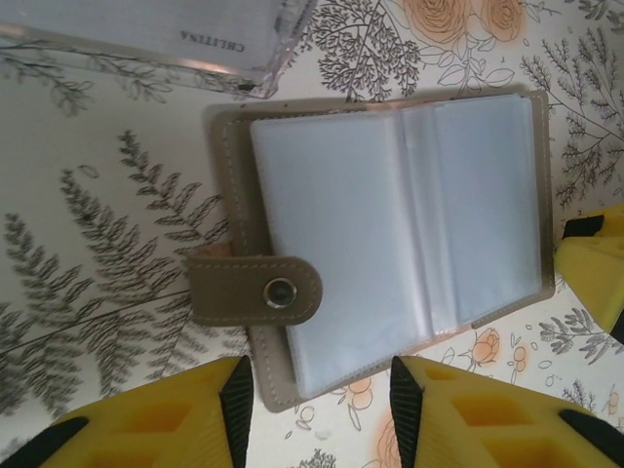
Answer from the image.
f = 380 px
**Question:** What's the camera depth reading for point (x=513, y=212)? A rough figure will do.
**Answer:** 7 in

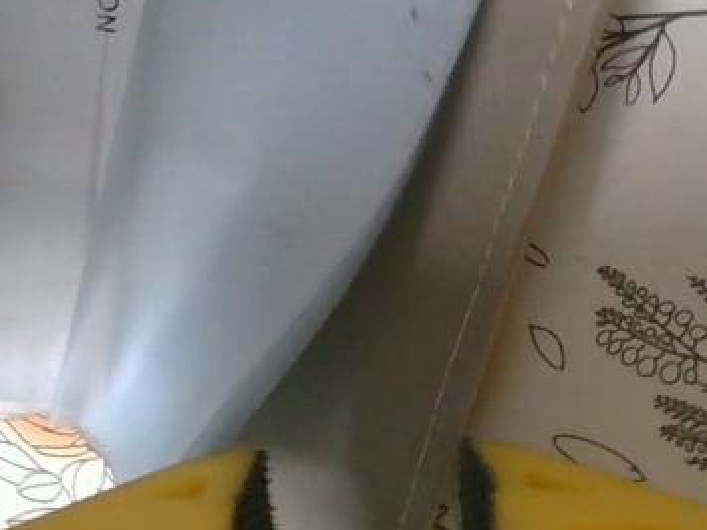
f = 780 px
**Question:** What's the camera depth reading for point (x=100, y=88)? A rough figure will do.
**Answer:** 4 in

